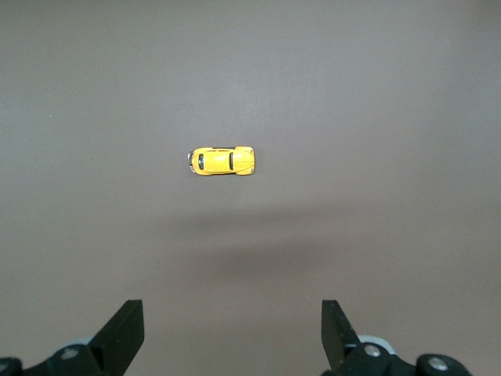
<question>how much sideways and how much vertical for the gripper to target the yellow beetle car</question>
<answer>The move is 2.5 inches left and 3.2 inches up.</answer>
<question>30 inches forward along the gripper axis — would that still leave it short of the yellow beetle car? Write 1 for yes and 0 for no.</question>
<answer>0</answer>
